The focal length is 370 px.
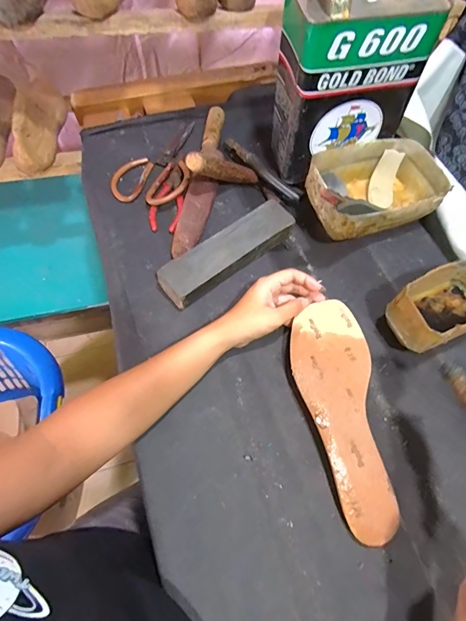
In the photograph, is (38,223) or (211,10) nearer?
(211,10)

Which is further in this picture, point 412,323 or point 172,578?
point 412,323

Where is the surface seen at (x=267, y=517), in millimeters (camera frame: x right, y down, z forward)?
(34, 200, 373)

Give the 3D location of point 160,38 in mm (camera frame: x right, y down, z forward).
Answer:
(-175, -656, 839)

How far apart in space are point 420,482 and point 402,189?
40.7 centimetres

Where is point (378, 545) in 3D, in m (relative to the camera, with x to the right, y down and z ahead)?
(0.137, 0.218, 0.357)

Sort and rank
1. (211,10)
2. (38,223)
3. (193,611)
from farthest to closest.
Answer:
1. (38,223)
2. (211,10)
3. (193,611)

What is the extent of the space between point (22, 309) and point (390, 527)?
0.702m

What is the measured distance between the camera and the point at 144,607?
27.9 centimetres

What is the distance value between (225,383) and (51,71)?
0.858 meters

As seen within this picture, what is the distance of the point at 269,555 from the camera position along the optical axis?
36.0 cm

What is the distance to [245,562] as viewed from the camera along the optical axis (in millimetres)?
356

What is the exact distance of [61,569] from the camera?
0.247m

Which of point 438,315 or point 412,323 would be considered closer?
point 412,323

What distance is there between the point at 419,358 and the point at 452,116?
42.9 cm

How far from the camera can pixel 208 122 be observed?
22.81 inches

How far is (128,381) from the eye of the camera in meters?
0.371

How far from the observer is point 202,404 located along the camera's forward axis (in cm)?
41.4

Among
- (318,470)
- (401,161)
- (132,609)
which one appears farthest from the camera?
(401,161)

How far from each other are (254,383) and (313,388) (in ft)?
0.234

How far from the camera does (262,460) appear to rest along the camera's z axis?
0.395 metres

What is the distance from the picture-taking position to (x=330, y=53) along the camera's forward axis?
37.7cm

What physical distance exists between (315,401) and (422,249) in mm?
290
